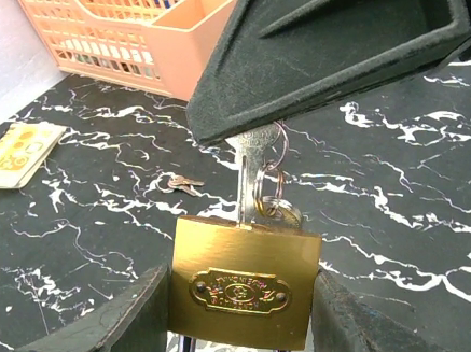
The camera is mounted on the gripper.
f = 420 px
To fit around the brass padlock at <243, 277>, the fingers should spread 4.5 centimeters.
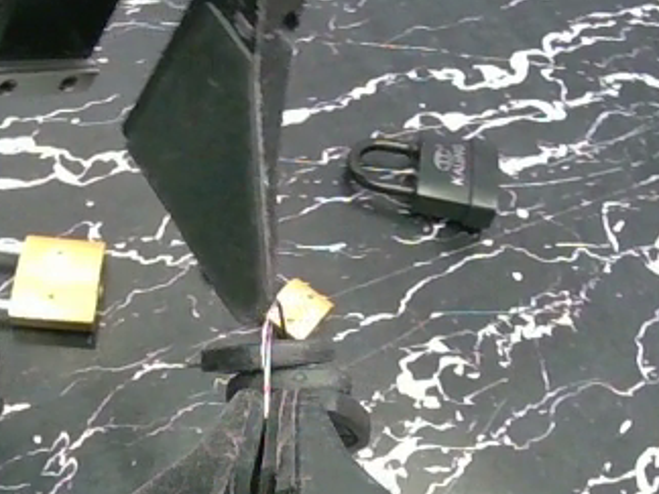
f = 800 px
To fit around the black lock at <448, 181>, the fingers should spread 4.6 centimeters.
